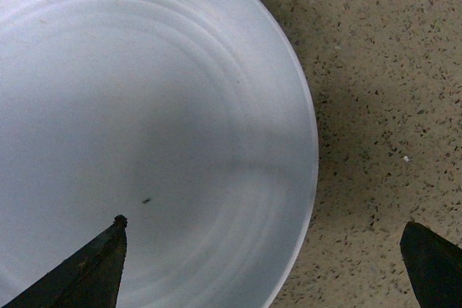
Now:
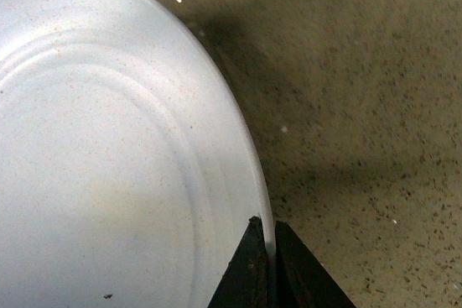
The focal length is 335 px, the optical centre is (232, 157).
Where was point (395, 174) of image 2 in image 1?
[412, 109]
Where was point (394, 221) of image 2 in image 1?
[408, 159]
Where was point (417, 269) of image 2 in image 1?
[426, 211]
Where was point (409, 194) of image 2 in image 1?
[425, 132]
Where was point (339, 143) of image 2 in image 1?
[355, 69]
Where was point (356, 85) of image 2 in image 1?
[378, 9]
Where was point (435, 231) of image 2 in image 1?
[447, 173]
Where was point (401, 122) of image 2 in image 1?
[422, 56]
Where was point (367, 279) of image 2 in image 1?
[375, 218]
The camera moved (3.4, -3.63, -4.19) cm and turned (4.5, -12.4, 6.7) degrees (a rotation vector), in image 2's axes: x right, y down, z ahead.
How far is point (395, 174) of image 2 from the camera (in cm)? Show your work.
Match in image 1: (412, 109)
Lens distortion: small
Corrected for the turn = (412, 109) rotated by (-4.5, 12.4, -6.7) degrees = (510, 102)
Disparity in x = 510 - 395 = 115 px
Pixels from centre = 510 - 232 = 278 px
Depth = (focal length * move right - pixels from centre * move ahead) / disparity = (335 * 3.4 - 278 * (-4.19)) / 115 = (1139 - (-1164.82)) / 115 = 2303.82 / 115 = 20.0 cm
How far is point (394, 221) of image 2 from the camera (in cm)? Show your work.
Match in image 1: (408, 159)
Lens distortion: small
Corrected for the turn = (408, 159) rotated by (-4.5, 12.4, -6.7) degrees = (515, 159)
Disparity in x = 515 - 394 = 121 px
Pixels from centre = 515 - 232 = 283 px
Depth = (focal length * move right - pixels from centre * move ahead) / disparity = (335 * 3.4 - 283 * (-4.19)) / 121 = (1139 - (-1185.77)) / 121 = 2324.77 / 121 = 19.2 cm
